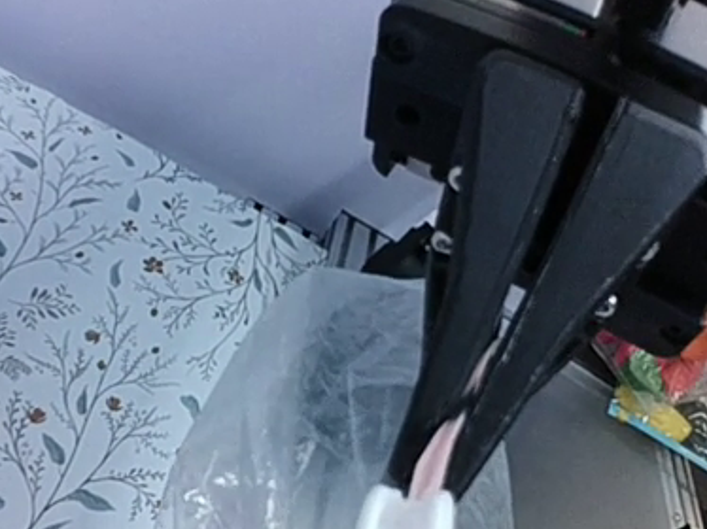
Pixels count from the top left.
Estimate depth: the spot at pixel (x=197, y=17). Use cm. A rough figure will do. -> 60 centimeters
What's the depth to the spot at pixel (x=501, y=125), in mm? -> 110 millimeters
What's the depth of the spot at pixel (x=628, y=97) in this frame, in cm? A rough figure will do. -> 11 centimeters
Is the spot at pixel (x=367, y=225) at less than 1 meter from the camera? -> Yes
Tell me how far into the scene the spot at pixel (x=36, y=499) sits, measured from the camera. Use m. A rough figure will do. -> 0.34 meters
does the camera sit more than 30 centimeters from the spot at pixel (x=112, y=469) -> Yes
